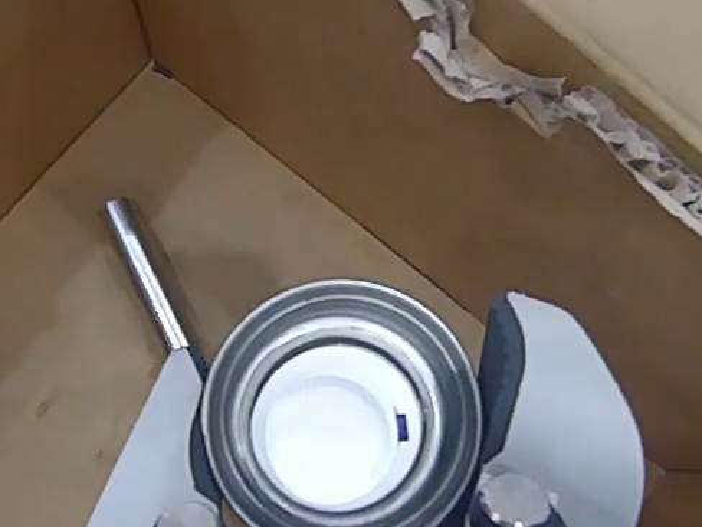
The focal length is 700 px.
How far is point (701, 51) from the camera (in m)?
0.156
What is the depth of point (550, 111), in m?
0.165
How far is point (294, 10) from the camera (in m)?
0.198
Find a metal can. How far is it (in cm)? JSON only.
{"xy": [343, 403], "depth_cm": 11.1}
